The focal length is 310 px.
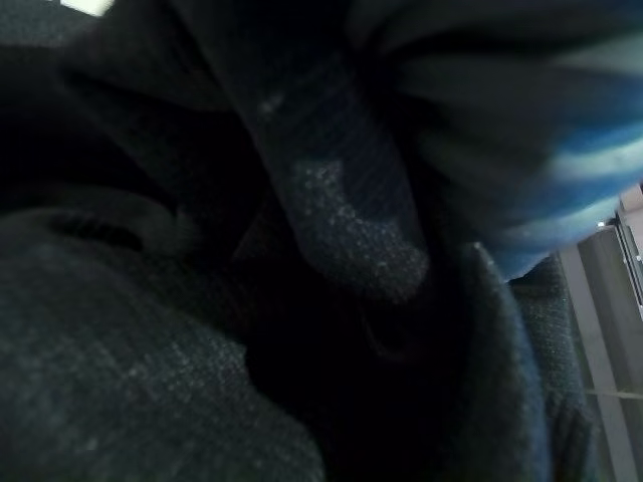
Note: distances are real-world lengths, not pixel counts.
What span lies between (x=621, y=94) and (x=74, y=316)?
0.381 ft

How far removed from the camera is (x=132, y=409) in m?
0.07

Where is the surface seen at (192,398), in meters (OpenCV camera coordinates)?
(-0.031, 0.031, 0.072)

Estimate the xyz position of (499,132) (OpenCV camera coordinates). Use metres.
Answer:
(0.034, -0.025, 0.062)

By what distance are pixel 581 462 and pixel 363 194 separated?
7.3 centimetres

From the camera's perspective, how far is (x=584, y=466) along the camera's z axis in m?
0.07

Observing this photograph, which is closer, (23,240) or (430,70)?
(430,70)

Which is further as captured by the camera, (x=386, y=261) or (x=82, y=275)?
(x=82, y=275)

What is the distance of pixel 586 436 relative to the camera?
68mm

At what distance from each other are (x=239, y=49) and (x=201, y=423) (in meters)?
0.08

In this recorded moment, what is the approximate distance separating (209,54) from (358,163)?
0.04 metres

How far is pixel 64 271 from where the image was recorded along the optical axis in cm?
7.6

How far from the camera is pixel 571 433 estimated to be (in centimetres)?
6.6

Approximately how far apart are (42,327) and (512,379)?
0.09 metres

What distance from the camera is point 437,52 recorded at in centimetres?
5.8

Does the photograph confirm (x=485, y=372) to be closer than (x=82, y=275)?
Yes

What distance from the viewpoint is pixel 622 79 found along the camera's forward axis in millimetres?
47

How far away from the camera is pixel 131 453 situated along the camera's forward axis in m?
0.06

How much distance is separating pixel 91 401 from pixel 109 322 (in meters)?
0.02

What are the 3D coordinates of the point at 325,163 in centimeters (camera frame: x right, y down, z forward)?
(-0.1, -2.1, 6.8)

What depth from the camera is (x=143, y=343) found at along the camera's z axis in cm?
7.3
